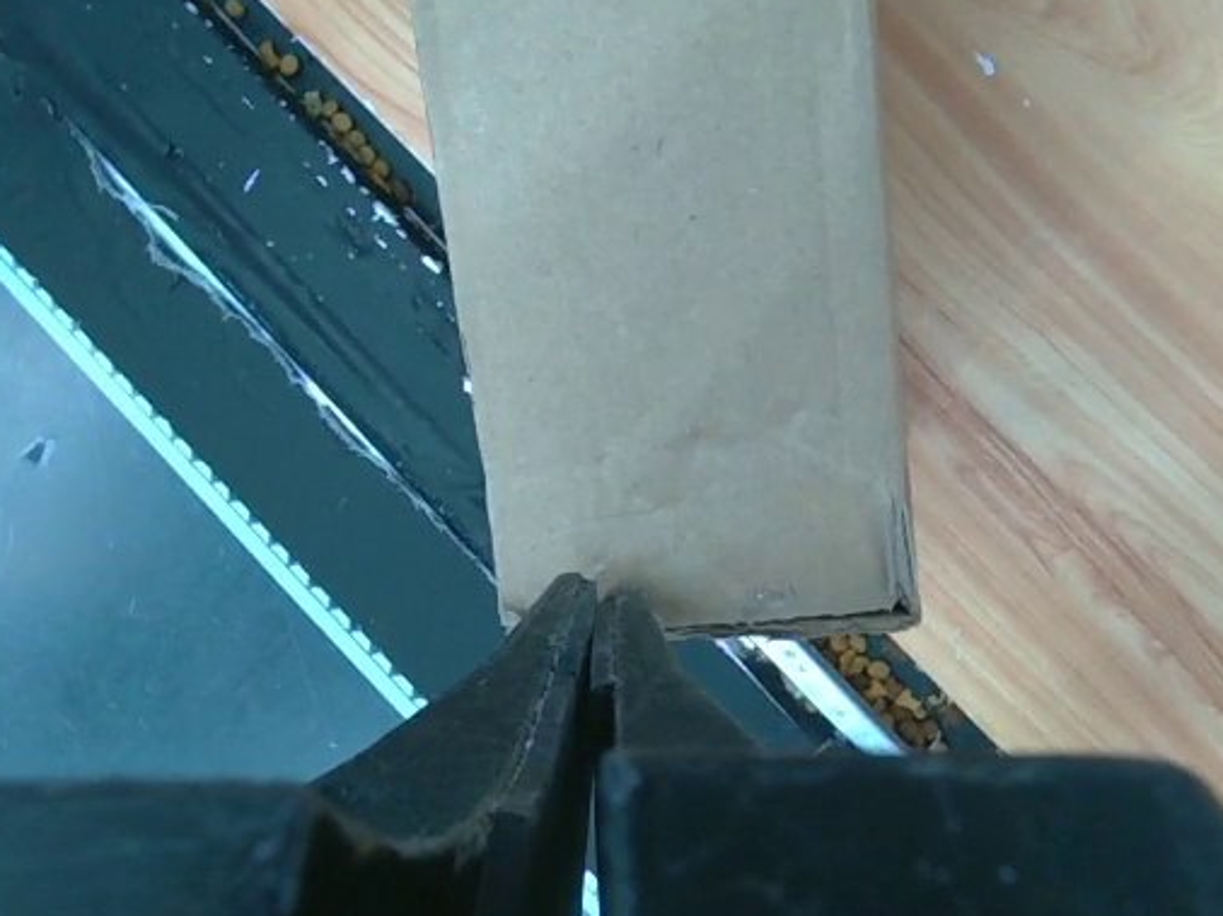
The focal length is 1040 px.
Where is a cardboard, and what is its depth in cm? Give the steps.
Pixel: (644, 25)
Endpoints: (454, 278), (885, 244)
Apparent span = sqrt((885 - 454)^2 + (278 - 244)^2) = 432 px
True span ≈ 5.9 cm
Distance = focal length * true span / apparent span = 1040 * 5.9 / 432 = 14.2 cm
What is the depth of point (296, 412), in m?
0.36
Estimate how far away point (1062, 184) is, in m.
0.29
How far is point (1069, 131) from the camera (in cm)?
28.9
